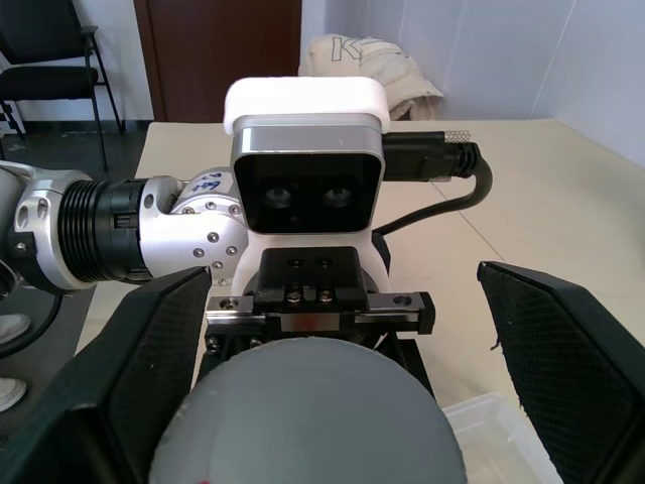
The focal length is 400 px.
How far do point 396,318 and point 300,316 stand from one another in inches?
1.21

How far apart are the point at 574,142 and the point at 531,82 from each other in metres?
0.197

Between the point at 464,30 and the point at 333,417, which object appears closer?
the point at 333,417

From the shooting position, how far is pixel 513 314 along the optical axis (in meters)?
0.088

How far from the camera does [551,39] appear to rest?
0.778m

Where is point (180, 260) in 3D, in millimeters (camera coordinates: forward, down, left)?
(201, 10, 69)

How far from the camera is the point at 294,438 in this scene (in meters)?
0.063

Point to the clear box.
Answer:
(499, 439)

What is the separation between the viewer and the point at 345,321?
0.123m

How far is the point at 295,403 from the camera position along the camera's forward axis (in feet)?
0.222

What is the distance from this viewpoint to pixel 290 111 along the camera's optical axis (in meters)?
0.107

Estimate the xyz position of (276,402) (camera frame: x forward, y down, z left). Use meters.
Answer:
(0.068, 0.028, 0.007)

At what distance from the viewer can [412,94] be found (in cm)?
111.3

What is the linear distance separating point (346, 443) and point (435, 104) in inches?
47.36

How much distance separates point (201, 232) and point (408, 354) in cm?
11.6

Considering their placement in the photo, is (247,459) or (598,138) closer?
(247,459)

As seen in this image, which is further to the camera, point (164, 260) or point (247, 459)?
point (164, 260)

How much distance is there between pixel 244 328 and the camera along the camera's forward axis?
0.395 feet
